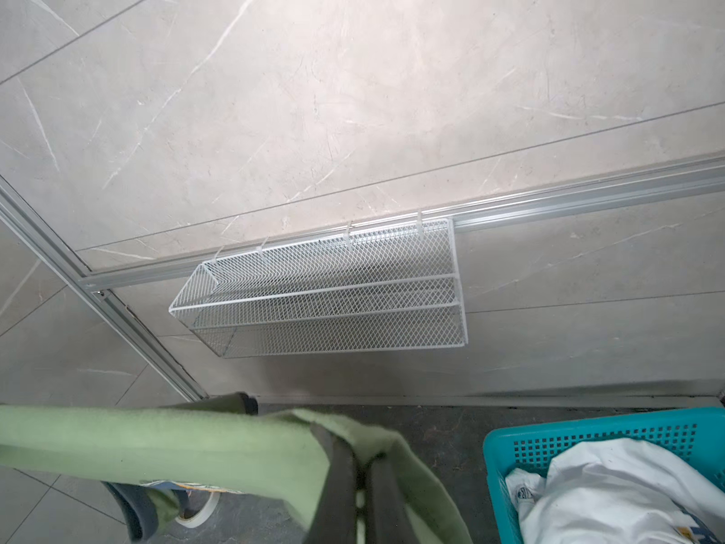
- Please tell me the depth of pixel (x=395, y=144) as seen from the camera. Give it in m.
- 0.393 m.
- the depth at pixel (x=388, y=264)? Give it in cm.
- 45.6 cm.
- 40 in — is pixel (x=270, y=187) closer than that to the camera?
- Yes.
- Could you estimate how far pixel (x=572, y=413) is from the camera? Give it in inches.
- 22.6 in.
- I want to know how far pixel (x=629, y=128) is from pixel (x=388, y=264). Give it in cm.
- 31.8 cm.
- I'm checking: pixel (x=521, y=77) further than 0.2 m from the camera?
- Yes.
